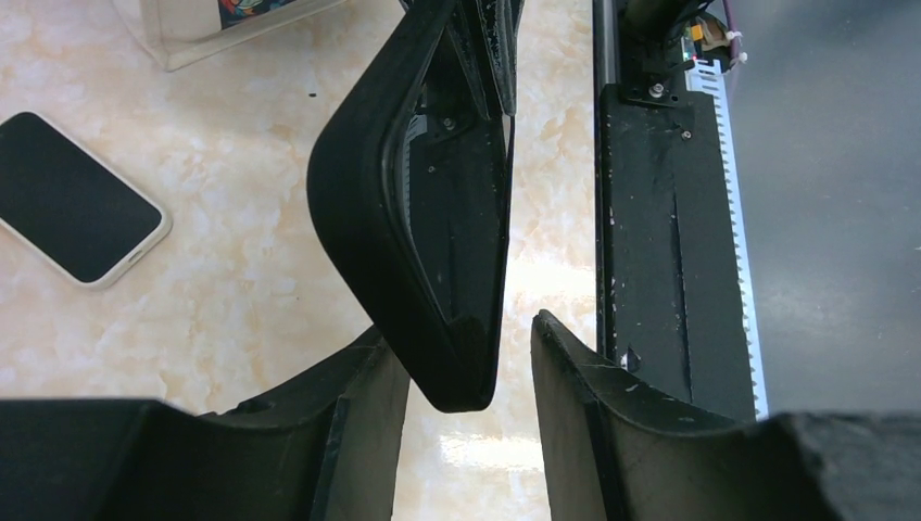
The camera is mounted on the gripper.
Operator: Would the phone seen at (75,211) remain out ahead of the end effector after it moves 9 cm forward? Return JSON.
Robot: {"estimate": true}
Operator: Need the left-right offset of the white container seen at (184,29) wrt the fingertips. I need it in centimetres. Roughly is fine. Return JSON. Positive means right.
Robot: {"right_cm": -23}
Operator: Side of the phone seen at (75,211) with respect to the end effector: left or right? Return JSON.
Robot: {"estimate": "left"}
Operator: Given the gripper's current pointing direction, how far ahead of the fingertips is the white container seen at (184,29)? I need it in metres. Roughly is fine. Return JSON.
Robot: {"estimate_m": 0.30}
